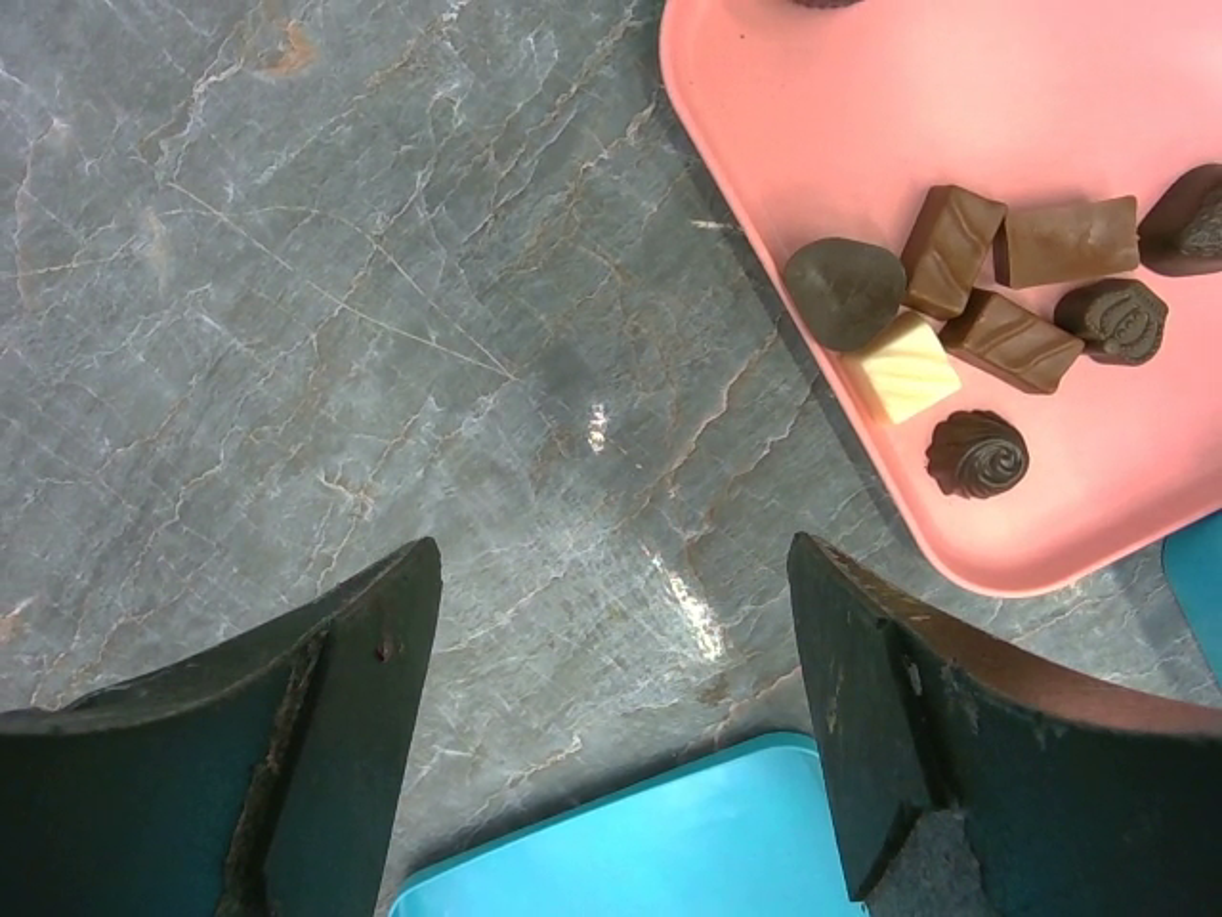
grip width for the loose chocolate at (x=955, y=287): 2.2 centimeters.
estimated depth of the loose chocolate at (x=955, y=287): 21.5 centimeters.
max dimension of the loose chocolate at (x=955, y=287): 3.5 centimeters.
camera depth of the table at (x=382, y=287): 24.3 centimeters.
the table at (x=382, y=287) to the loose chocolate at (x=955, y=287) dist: 17.7 centimeters.
